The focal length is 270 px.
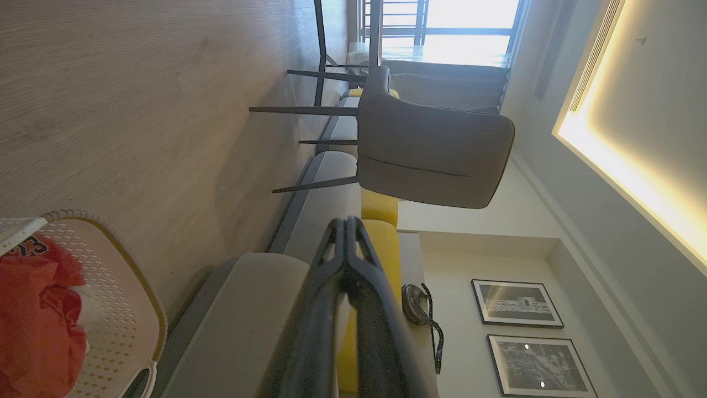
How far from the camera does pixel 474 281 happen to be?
99.10 inches

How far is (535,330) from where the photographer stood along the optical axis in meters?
2.139

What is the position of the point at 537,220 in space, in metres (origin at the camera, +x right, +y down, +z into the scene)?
(1.883, 0.326, 2.709)

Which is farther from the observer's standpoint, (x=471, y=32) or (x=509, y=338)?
(x=471, y=32)

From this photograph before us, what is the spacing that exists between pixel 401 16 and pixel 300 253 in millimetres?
3497

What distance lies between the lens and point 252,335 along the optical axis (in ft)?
1.883

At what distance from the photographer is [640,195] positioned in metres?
1.946

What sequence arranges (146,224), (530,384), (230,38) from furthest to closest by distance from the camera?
(530,384), (230,38), (146,224)

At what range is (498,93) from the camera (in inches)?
140.94

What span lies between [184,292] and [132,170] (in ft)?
1.128

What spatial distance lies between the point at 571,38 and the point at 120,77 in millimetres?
3739

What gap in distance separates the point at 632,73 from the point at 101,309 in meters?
3.441

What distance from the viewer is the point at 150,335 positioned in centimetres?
42.2

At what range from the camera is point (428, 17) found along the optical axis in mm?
3390

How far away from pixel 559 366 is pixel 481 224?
1268mm

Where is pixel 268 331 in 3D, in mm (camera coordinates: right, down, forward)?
(-184, 313, 584)

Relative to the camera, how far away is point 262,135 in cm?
113.8

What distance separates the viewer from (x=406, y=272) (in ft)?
7.539

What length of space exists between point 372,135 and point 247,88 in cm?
49.9

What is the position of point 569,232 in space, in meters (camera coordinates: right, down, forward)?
(2.111, 0.429, 2.556)

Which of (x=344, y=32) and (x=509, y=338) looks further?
(x=344, y=32)

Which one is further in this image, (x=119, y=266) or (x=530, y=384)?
(x=530, y=384)

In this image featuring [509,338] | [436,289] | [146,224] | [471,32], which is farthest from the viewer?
[471,32]
